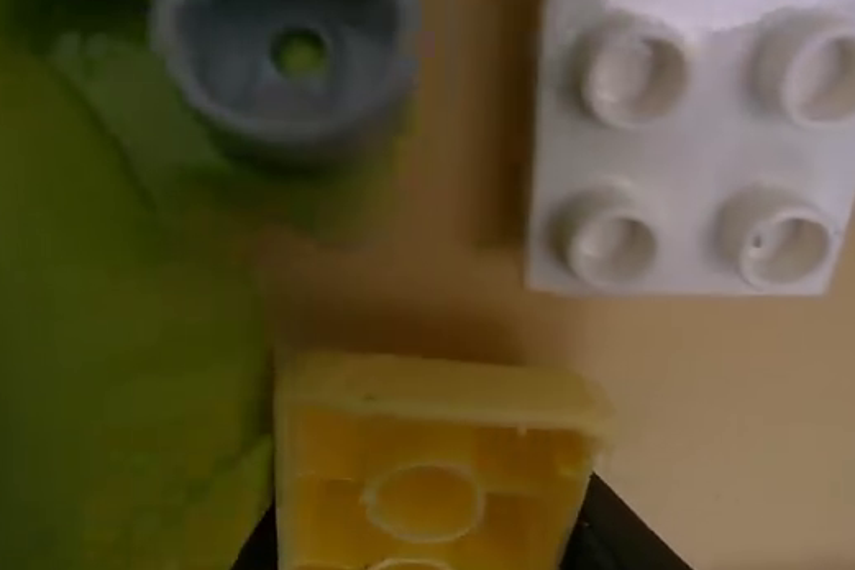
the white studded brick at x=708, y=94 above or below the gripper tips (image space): above
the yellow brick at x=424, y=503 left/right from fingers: right by 0.1 cm
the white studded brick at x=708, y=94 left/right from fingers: right by 2.7 cm
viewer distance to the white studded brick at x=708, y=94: 5.8 cm
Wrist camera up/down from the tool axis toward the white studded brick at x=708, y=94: up
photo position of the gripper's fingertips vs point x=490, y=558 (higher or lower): higher
